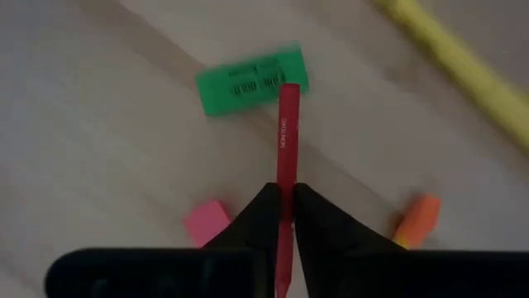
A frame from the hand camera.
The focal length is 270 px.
If this image were a map with north pointing down, which of the green eraser at x=252, y=79 or the red crayon would lie further north?
the red crayon
Mirror the photo across its vertical centre line. From the red crayon, which way is the pink eraser at x=207, y=223 now, right or left?
right
If this photo were flipped horizontally, left to right, would the pink eraser at x=207, y=223 be on the right or left side of the red crayon?
right
If the photo were flipped upside down, which of the green eraser at x=252, y=79 or the red crayon would end up nearer the bottom edge?
the green eraser
